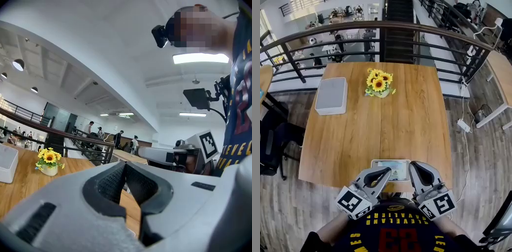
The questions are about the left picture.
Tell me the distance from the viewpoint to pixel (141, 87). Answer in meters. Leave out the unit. 2.53
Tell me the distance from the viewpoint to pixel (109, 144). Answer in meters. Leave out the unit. 1.63
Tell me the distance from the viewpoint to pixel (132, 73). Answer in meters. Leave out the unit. 2.07
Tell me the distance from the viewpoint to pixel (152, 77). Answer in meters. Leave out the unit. 2.41
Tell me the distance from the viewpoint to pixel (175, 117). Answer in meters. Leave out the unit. 4.04
